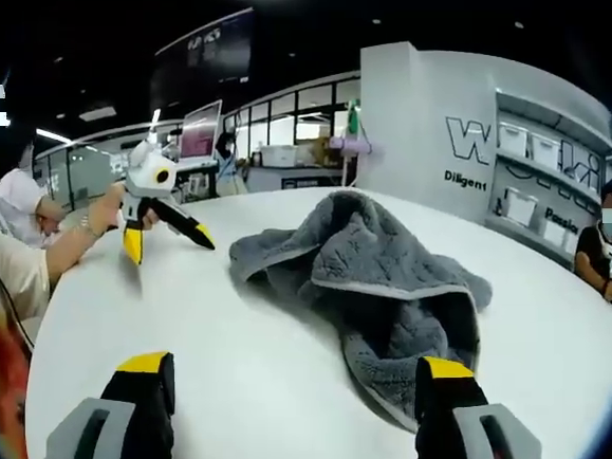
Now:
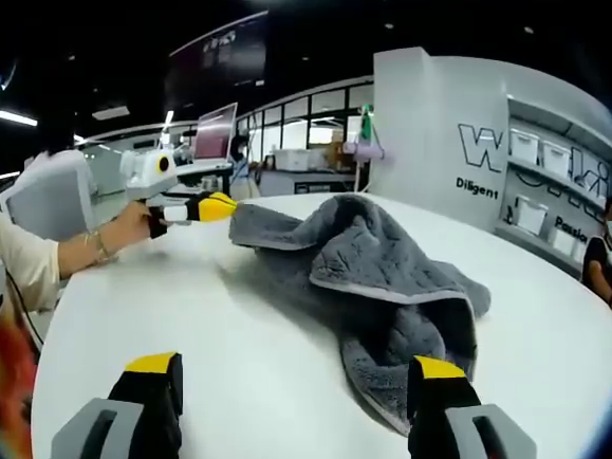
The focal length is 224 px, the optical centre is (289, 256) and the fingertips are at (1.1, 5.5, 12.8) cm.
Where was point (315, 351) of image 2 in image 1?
[316, 347]
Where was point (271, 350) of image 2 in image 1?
[267, 346]
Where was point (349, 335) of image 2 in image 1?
[351, 330]
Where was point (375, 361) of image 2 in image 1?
[378, 354]
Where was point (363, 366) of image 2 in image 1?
[366, 359]
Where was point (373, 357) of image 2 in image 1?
[376, 352]
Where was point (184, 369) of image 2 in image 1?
[175, 369]
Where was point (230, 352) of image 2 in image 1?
[225, 349]
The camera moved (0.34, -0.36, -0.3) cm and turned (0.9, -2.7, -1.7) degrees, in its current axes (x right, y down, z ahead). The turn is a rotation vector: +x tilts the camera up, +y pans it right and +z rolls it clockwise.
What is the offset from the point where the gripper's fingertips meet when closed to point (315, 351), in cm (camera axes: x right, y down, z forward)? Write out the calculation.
Match in image 1: (316, 347)
Lens distortion: small
Without the rotation = (316, 347) rotated by (-0.9, 2.7, 1.7) degrees = (324, 353)
Parallax in x = 324 - 315 = 9 px, too small to triangulate
Estimated depth ≈ 18.4 cm
Right of the camera ≈ 2.3 cm
Down from the camera ≈ 8.4 cm
From the fingertips = (right, down, depth) - fingertips = (2.3, 8.4, 18.4) - (1.1, 5.5, 12.8) = (1.2, 2.9, 5.6) cm
Between the fingers? no
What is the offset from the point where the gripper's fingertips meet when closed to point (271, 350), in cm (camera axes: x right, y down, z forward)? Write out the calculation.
Match in image 1: (267, 346)
Lens distortion: small
Without the rotation = (267, 346) rotated by (-0.9, 2.7, 1.7) degrees = (275, 349)
Parallax in x = 275 - 271 = 4 px, too small to triangulate
Estimated depth ≈ 18.4 cm
Right of the camera ≈ -1.6 cm
Down from the camera ≈ 8.2 cm
From the fingertips = (right, down, depth) - fingertips = (-1.6, 8.2, 18.4) - (1.1, 5.5, 12.8) = (-2.7, 2.7, 5.6) cm
Between the fingers? no
